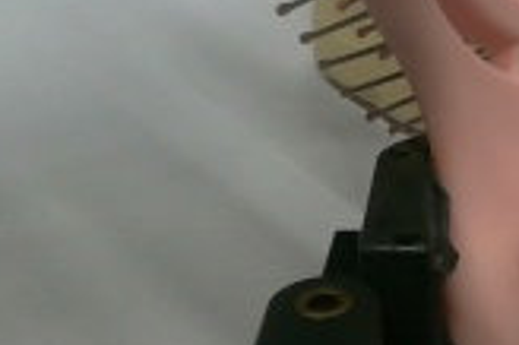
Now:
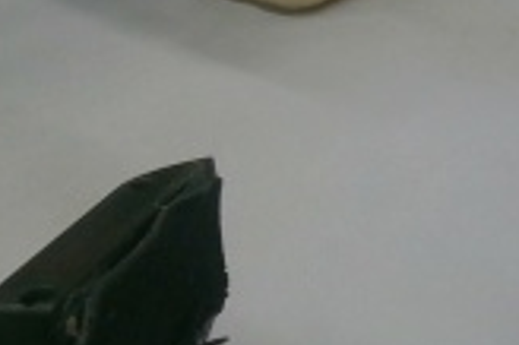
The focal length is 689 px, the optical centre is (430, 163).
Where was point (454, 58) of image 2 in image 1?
out of view
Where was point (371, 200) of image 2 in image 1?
out of view
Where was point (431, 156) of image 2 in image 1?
out of view
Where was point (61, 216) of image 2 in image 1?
out of view
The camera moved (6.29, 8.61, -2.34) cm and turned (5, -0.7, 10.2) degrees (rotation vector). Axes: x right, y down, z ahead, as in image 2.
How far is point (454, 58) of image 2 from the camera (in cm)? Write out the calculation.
In image 1: out of view, so can't triangulate
Depth by eye ≈ 29.6 cm
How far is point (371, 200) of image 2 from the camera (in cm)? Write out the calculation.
In image 1: out of view, so can't triangulate
Depth by eye ≈ 22.3 cm
